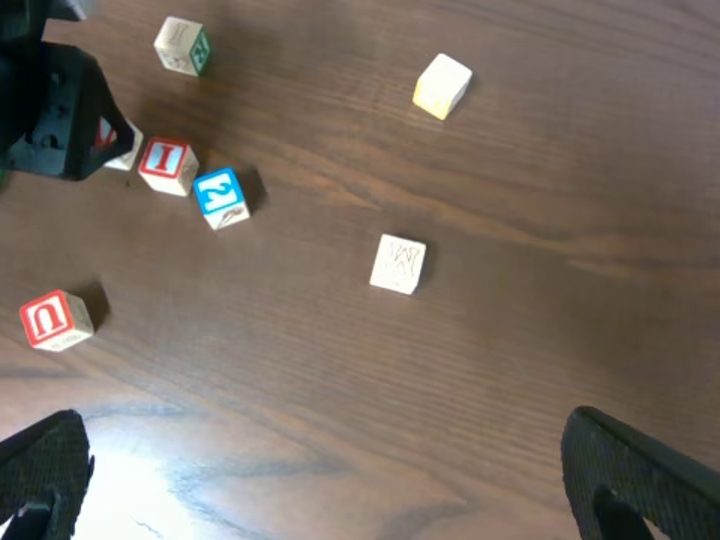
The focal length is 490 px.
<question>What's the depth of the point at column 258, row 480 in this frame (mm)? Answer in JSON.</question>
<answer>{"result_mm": 314}</answer>
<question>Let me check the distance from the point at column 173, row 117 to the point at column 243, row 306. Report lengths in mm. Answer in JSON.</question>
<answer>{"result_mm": 169}</answer>
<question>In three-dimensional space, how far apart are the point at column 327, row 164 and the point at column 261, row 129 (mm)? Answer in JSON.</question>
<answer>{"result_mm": 61}</answer>
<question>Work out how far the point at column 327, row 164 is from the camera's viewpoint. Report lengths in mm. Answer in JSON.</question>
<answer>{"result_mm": 377}</answer>
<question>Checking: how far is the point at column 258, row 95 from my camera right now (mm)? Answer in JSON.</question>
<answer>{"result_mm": 391}</answer>
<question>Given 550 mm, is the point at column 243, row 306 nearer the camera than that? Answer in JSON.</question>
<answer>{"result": true}</answer>
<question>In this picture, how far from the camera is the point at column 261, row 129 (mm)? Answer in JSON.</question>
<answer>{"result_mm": 382}</answer>
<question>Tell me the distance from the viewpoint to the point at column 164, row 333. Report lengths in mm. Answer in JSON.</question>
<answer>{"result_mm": 336}</answer>
